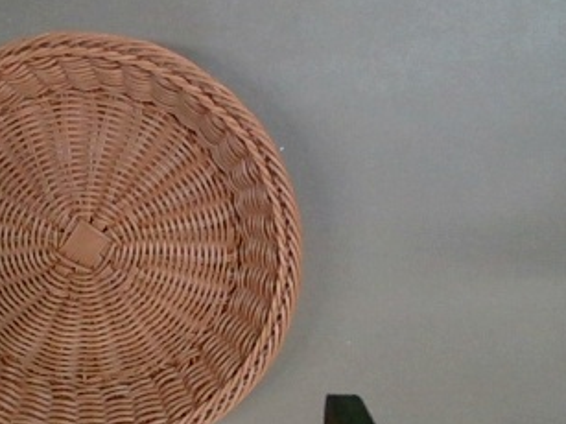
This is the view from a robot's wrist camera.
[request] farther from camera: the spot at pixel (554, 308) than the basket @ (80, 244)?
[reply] yes
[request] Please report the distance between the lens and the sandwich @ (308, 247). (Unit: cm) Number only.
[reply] no sandwich in view
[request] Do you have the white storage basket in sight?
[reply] no
